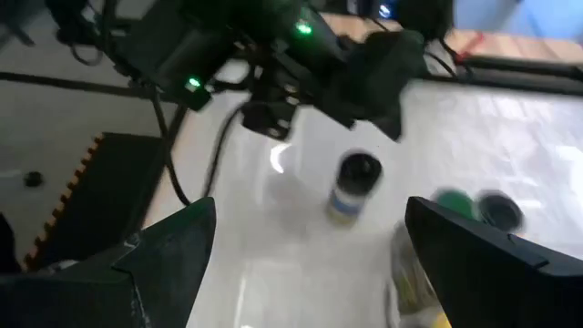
Prompt: How far must the arm move sideways so the gripper is aligned with the black-lidded jar at <361, 168>?
Response: 6 cm right

Prompt: If the gripper moves 30 cm in the direction it points, is it still short of the black-lidded jar at <361, 168>, or not?
Response: No

